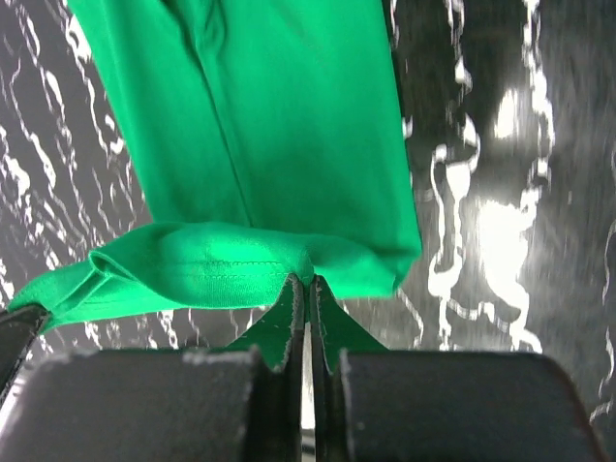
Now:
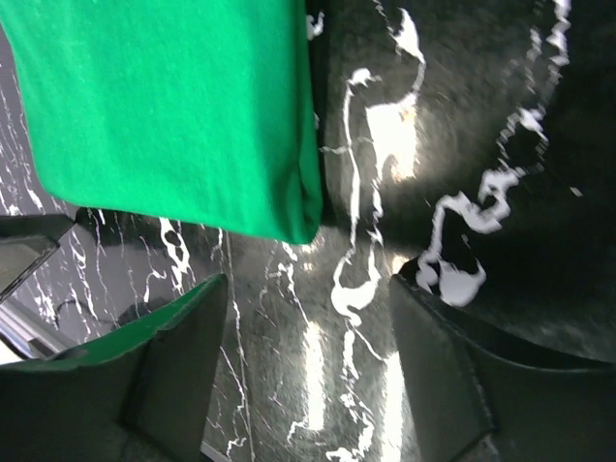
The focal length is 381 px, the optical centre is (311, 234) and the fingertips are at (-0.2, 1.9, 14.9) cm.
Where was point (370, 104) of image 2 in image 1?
[448, 167]
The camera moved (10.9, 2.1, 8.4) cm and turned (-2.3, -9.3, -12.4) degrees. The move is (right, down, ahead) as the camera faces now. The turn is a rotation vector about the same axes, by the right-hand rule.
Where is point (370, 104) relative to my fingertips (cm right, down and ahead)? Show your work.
In image 1: (448, 167)
Lens distortion: small
Corrected for the turn = (448, 167) rotated by (2.3, 9.3, 12.4) degrees = (538, 186)
Shift in x = 538 - 370 = 168 px
Pixels from centre = 538 - 311 = 227 px
Depth = (focal length * move right - pixels from centre * move ahead) / shift = (381 * 10.9 - 227 * 8.4) / 168 = (4152.9 - 1906.8) / 168 = 2246.1 / 168 = 13.4 cm
Right of the camera = (x - centre x) * depth / focal length = (370 - 311) * 13.4 / 381 = 2.1 cm
Down from the camera = (y - centre y) * depth / focal length = (104 - 234) * 13.4 / 381 = -4.6 cm
Offset = (right, down, depth) - fingertips = (2.1, -4.6, 13.4) - (-0.2, 1.9, 14.9) = (2.3, -6.5, -1.5) cm
Between the fingers? no
